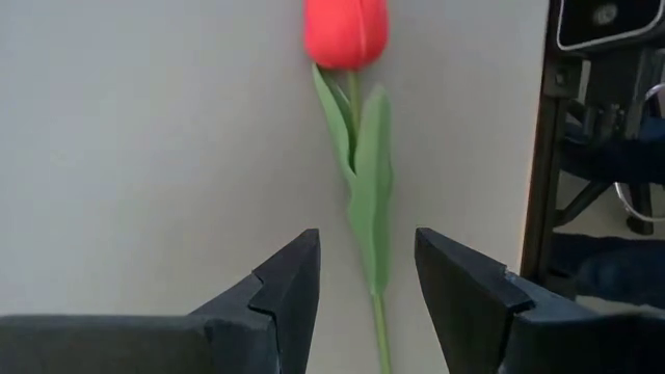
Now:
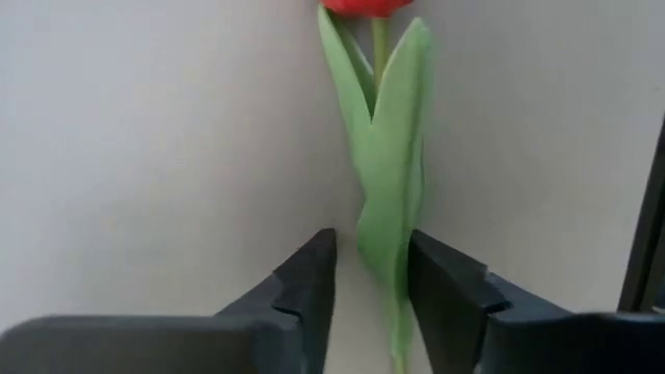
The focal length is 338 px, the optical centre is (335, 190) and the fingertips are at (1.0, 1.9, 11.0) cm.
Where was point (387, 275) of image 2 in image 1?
[366, 243]
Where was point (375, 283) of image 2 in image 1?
[355, 241]
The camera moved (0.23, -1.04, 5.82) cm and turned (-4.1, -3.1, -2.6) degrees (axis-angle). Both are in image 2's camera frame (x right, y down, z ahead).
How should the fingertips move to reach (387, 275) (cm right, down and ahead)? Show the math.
Same point in image 1: (366, 243)
Lens distortion: small
Corrected for the turn = (366, 243) rotated by (4.1, 3.1, 2.6) degrees = (382, 220)
Parallax in y = 220 - 275 = -55 px
Pixels from centre = 220 - 190 = 30 px
Depth = (focal length * move down - pixels from centre * move ahead) / parallax = (338 * (-1.04) - 30 * 5.82) / (-55) = (-351.52 - 174.6) / (-55) = -526.12 / (-55) = 9.6 cm
Right of the camera = (x - centre x) * depth / focal length = (387 - 335) * 9.6 / 338 = 1.5 cm
Down from the camera = (y - centre y) * depth / focal length = (275 - 190) * 9.6 / 338 = 2.4 cm
Offset = (right, down, depth) - fingertips = (1.5, 2.4, 9.6) - (1.0, 1.9, 11.0) = (0.5, 0.5, -1.4) cm
Is that point where the fingertips would close? yes
